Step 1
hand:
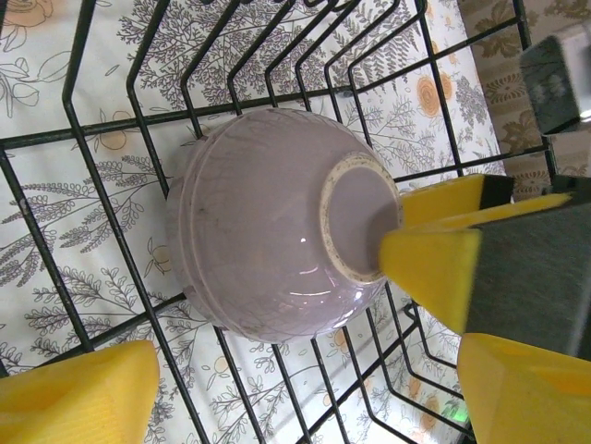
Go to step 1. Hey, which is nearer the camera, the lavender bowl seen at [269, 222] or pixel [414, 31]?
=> Looks like the lavender bowl seen at [269, 222].
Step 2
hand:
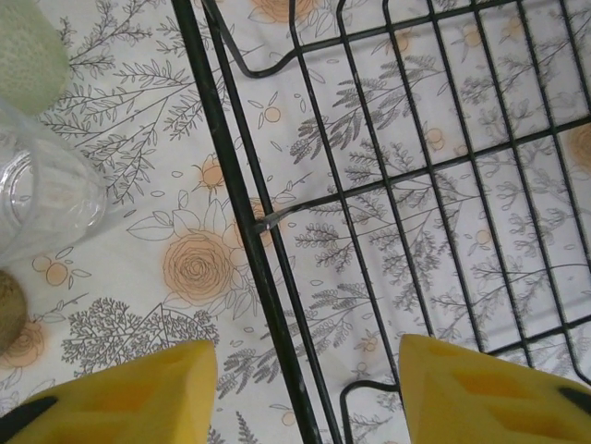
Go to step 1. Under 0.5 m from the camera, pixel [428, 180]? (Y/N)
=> Y
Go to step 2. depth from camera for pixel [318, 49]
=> 0.214 m or so.
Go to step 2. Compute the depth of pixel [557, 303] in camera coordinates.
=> 0.226 m from the camera.
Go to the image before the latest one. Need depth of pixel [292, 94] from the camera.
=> Looks like 0.241 m.
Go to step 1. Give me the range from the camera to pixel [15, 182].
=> That's 0.141 m.
